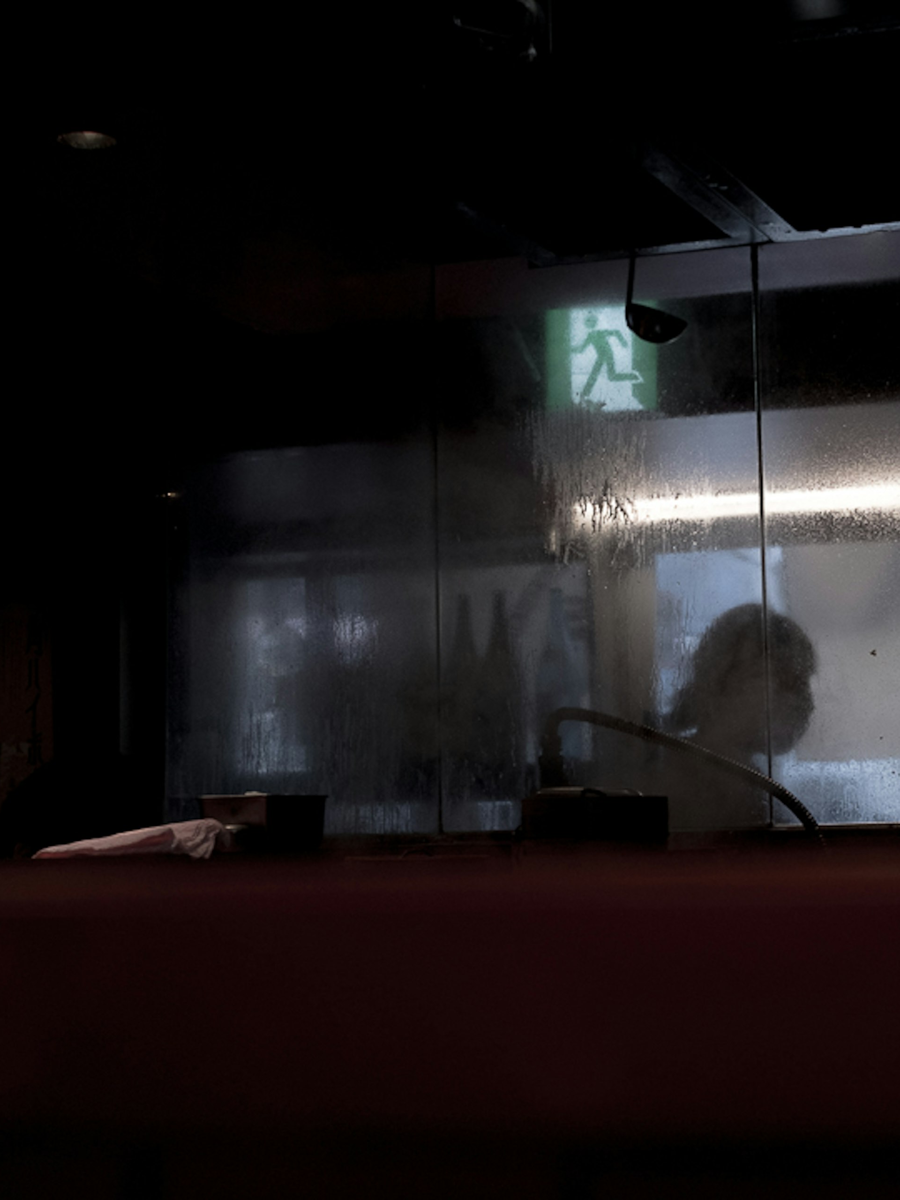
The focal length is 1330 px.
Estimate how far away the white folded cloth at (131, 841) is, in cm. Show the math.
Edges: (53, 845), (227, 845)
Real span: about 22.9 cm
Span in the image = 227 - 53 = 174 px
Depth = focal length * real span / span in the image = 1330 * 22.9 / 174 = 175.0 cm
